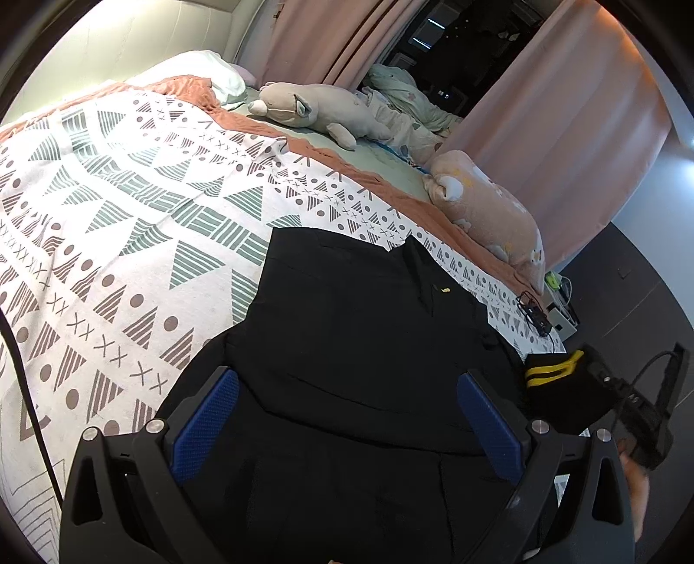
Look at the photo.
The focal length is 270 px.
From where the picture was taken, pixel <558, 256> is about 125.0cm away.
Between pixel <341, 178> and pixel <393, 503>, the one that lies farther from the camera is pixel <341, 178>.
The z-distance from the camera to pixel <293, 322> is 26.1cm.
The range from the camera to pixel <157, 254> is 24.4cm.
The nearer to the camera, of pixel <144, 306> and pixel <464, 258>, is pixel <144, 306>.
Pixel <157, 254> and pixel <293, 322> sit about 17.5cm from each other.
